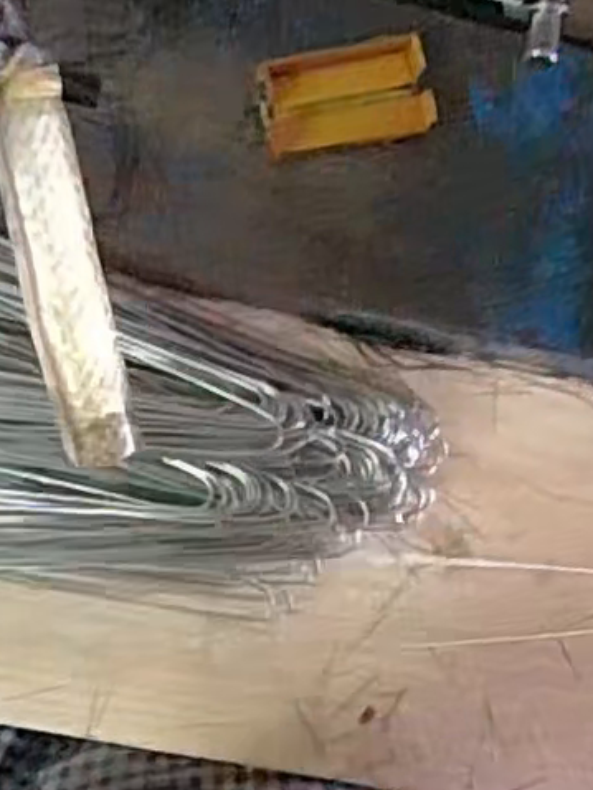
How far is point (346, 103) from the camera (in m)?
0.32
